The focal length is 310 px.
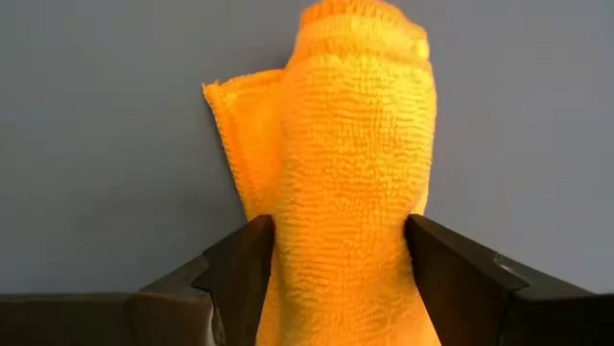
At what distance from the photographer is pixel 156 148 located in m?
0.09

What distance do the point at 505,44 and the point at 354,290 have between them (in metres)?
0.17

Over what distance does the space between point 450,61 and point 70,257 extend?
0.17m

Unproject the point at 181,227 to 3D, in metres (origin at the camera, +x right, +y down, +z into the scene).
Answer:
(-0.041, 0.016, 0.098)

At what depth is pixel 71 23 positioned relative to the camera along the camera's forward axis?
0.267 feet

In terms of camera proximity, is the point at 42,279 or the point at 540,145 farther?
the point at 540,145

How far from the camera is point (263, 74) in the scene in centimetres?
10.6

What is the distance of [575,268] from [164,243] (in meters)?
0.29

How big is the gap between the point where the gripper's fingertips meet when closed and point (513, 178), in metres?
0.14

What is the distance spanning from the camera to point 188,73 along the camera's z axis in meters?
0.10

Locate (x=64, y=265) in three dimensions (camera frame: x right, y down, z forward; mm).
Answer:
(-67, 25, 84)

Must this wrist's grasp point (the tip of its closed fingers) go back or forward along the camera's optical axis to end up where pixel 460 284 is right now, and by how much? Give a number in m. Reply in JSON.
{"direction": "back", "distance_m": 0.036}

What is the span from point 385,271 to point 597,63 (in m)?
0.26

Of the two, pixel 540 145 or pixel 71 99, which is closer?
pixel 71 99

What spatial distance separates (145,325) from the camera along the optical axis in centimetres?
3.9

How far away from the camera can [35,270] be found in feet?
0.27

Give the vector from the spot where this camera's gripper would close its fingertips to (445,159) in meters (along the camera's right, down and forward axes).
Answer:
(0.058, -0.027, 0.046)

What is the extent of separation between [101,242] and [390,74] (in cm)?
9.9

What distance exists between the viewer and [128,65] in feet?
0.29

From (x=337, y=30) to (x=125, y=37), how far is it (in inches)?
2.41

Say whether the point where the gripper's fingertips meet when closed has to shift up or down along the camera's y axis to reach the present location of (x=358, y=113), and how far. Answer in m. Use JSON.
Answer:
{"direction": "up", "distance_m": 0.038}

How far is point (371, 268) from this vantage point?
0.10m

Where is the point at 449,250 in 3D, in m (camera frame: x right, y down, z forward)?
(0.035, 0.019, 0.078)

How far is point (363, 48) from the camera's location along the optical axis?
3.71 inches

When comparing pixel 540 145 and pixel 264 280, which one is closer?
pixel 264 280
